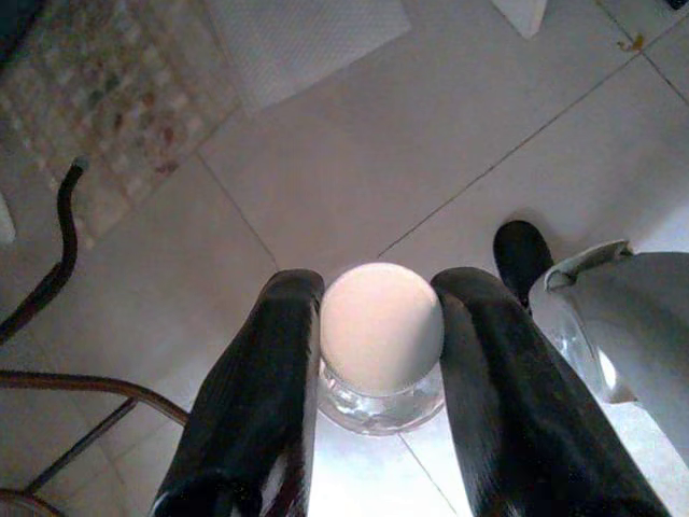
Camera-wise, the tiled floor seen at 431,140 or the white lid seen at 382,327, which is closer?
the white lid
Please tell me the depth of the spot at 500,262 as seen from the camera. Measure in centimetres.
~59.7 centimetres
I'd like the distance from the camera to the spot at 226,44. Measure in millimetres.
~709 millimetres
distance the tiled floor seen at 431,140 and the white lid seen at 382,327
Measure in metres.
~0.579 metres
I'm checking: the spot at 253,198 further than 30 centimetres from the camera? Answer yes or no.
yes
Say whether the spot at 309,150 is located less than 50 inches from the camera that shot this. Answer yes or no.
yes
